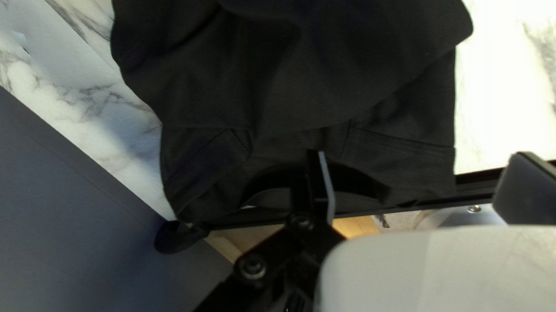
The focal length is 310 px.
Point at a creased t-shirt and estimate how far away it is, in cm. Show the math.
Location: (257, 74)
Endpoints: (154, 110), (453, 110)
Size in the image = 453 - 154 = 299 px
Real size ≈ 19.6 cm
Distance = focal length * real size / size in the image = 310 * 19.6 / 299 = 20.3 cm
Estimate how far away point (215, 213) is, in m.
0.274
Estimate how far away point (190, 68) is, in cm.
19.7
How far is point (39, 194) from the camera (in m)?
0.362
